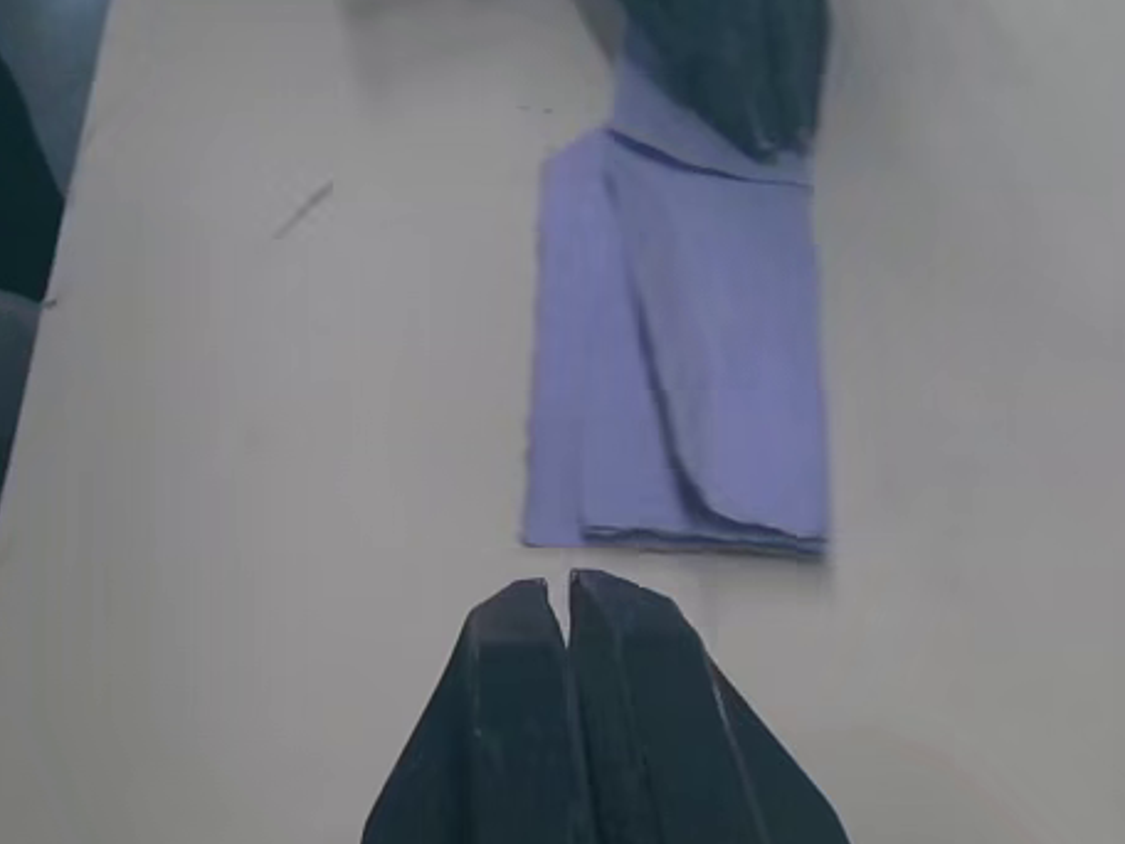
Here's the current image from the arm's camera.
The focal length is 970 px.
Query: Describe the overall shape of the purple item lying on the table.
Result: It is roughly a long rectangle, with layers folded over each other.
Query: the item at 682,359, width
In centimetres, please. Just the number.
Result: 4.4
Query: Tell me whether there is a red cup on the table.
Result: No, there isn't one.
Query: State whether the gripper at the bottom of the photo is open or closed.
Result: Closed, or very nearly so.
